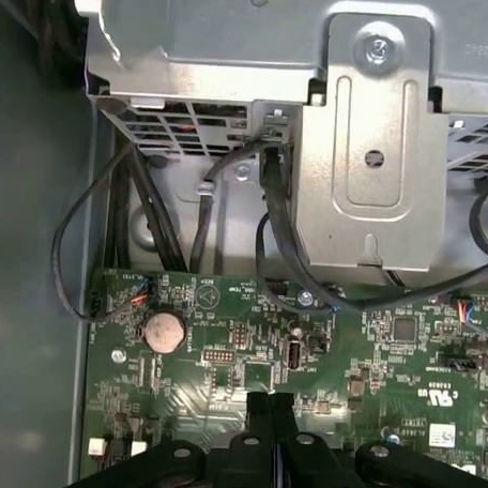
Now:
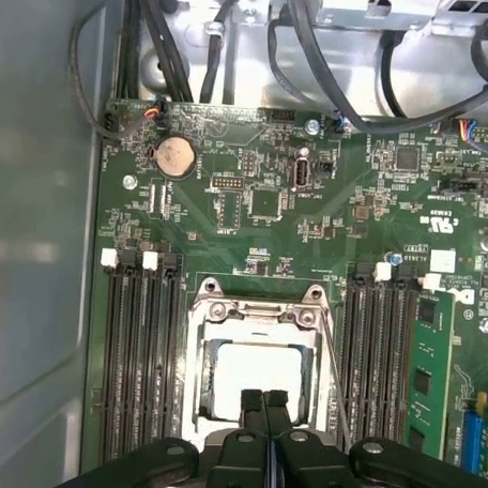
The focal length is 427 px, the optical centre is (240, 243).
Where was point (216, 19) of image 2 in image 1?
[207, 179]
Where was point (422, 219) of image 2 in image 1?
[420, 392]
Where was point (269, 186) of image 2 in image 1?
[261, 360]
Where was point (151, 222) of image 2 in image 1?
[140, 396]
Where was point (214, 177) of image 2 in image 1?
[205, 350]
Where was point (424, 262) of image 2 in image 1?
[422, 437]
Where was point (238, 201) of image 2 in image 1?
[229, 375]
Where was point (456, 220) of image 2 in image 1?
[456, 393]
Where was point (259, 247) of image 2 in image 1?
hidden
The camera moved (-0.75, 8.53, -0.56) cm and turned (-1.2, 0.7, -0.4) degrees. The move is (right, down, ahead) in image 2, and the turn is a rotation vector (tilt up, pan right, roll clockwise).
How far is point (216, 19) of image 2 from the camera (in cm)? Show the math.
In image 1: (207, 179)
Lens distortion: small
With the camera's turn undone = (207, 179) rotated by (1.2, -0.7, 0.4) degrees = (202, 170)
Parallax in y = 170 - 19 = 151 px
Pixels from centre = 170 - 243 = -73 px
Depth = (focal length · move down - pixels from centre · move ahead) / parallax = (427 · 8.53 - (-73) · (-0.56)) / 151 = (3642.31 - 40.88) / 151 = 3601.43 / 151 = 23.9 cm
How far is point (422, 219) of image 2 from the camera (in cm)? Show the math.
In image 1: (420, 392)
Lens distortion: small
With the camera's turn undone = (420, 392) rotated by (1.2, -0.7, 0.4) degrees = (412, 383)
Parallax in y = 383 - 219 = 164 px
Pixels from centre = 383 - 243 = 140 px
Depth = (focal length · move down - pixels from centre · move ahead) / parallax = (427 · 8.53 - 140 · (-0.56)) / 164 = (3642.31 - (-78.4)) / 164 = 3720.71 / 164 = 22.7 cm
